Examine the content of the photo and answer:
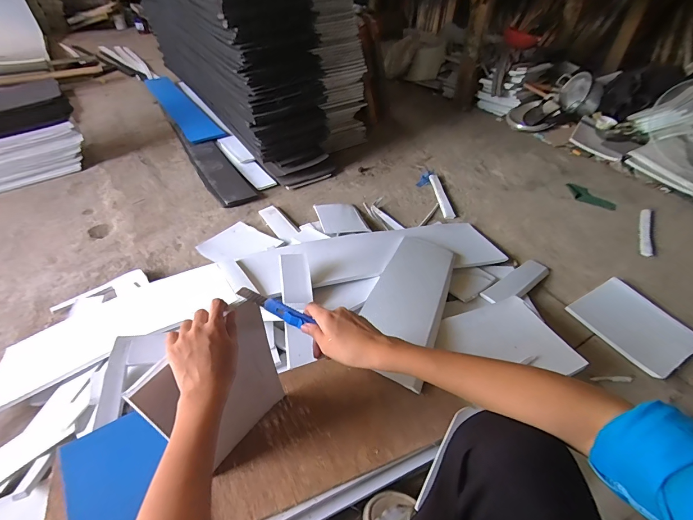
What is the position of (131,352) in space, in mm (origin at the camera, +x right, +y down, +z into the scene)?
(-427, 184, 667)

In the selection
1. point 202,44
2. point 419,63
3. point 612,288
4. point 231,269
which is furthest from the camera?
point 419,63

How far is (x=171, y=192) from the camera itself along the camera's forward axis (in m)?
1.310

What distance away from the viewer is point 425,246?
3.206ft

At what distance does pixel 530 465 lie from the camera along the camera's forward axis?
30.0 centimetres

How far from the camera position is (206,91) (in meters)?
1.608

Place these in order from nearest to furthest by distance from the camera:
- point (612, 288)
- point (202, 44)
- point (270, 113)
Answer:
point (612, 288)
point (270, 113)
point (202, 44)

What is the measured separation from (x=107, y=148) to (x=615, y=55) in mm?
2918

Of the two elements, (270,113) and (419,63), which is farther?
(419,63)

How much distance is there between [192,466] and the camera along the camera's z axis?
0.910 ft

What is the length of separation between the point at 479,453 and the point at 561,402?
8.4 cm

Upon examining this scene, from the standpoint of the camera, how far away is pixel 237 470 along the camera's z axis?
563 millimetres

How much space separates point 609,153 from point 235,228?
1663mm

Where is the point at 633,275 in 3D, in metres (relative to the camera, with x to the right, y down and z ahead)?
(0.909, 0.049, 1.062)

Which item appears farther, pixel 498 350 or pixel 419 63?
pixel 419 63

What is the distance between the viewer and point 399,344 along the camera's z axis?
0.368m

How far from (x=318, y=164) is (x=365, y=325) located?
105.8 centimetres

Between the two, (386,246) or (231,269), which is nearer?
(231,269)

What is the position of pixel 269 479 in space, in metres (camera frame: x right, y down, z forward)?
(-0.127, 0.364, 0.556)

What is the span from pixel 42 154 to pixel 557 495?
1852 mm

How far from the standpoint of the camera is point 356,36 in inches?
52.73

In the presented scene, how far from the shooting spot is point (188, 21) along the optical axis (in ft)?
4.312

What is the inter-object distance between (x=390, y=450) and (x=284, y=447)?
0.186 m
